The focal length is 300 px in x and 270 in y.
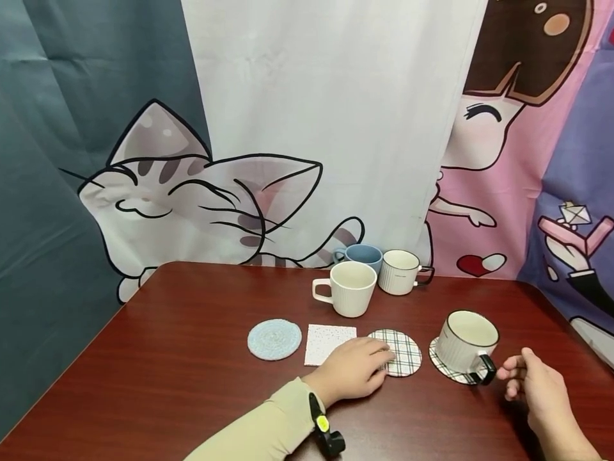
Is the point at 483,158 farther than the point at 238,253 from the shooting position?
No

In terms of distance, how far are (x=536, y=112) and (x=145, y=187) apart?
80.5 centimetres

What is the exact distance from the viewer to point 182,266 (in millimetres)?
842

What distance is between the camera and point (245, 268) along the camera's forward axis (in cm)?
85.1

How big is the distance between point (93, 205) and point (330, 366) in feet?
1.934

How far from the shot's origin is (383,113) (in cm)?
58.3

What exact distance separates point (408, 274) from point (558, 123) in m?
0.431

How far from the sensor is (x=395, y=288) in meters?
0.710

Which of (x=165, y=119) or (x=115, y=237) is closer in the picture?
(x=165, y=119)

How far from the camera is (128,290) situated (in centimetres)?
70.3

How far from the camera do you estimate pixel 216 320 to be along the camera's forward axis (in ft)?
2.197

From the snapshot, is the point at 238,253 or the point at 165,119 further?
the point at 238,253

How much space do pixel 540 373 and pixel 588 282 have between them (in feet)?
0.891

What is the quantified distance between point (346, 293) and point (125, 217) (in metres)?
0.536

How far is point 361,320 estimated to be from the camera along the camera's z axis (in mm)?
655

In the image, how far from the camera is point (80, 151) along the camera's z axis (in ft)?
1.925

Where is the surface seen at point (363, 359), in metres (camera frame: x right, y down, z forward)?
(0.094, 0.238, 0.496)

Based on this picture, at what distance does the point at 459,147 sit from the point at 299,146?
0.330 meters

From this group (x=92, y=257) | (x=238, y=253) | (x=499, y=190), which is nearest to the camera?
(x=92, y=257)

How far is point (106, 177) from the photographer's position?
25.13 inches

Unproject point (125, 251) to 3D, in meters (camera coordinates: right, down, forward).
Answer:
(-0.424, 0.055, 0.700)

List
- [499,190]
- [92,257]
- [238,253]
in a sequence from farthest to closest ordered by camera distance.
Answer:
[238,253]
[499,190]
[92,257]

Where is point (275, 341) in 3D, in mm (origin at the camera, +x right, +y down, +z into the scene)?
(-62, 245, 595)
